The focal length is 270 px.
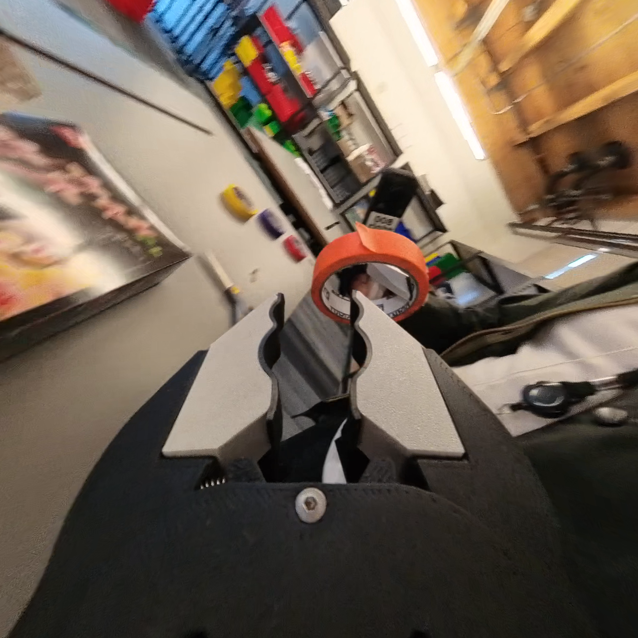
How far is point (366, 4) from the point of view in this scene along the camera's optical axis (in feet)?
12.163

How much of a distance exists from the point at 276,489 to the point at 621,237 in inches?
156.91

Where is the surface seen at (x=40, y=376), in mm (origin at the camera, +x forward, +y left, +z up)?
(228, 237, -49)

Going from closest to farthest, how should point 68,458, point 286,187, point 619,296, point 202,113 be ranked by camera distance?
point 68,458 < point 619,296 < point 202,113 < point 286,187

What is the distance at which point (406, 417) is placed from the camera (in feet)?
0.231

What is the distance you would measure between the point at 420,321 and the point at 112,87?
761 mm

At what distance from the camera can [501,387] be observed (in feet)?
0.935

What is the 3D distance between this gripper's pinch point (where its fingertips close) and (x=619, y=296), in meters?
0.353

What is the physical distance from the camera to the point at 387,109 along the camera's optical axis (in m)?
4.140

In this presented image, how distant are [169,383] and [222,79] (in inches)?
210.61

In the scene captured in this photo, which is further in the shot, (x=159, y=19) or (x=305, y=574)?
(x=159, y=19)

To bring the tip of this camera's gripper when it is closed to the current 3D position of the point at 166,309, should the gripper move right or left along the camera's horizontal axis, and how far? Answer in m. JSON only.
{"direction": "left", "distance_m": 0.211}

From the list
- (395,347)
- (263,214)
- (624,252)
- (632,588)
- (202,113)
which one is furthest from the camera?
(624,252)

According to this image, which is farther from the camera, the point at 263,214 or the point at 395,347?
the point at 263,214

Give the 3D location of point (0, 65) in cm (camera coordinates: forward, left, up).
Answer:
(33.9, 40.3, 32.0)

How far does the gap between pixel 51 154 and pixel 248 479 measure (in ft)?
1.238

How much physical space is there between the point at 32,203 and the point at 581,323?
542 mm

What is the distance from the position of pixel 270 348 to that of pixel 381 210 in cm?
29.0

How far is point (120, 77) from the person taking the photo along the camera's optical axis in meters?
0.586

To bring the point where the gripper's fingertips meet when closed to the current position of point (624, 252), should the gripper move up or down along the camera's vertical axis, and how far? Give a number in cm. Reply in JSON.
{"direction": "up", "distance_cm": 64.2}

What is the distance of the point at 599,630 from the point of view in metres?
0.152

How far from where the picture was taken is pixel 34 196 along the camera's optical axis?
0.752 ft

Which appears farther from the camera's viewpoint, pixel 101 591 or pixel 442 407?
pixel 442 407

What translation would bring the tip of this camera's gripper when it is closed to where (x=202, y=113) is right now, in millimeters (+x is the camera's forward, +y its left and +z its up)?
(759, 397, 686)

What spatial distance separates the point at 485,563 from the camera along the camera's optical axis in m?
0.043

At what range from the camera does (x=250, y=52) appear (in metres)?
3.632

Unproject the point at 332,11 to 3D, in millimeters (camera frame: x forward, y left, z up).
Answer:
(3698, -181, 4244)
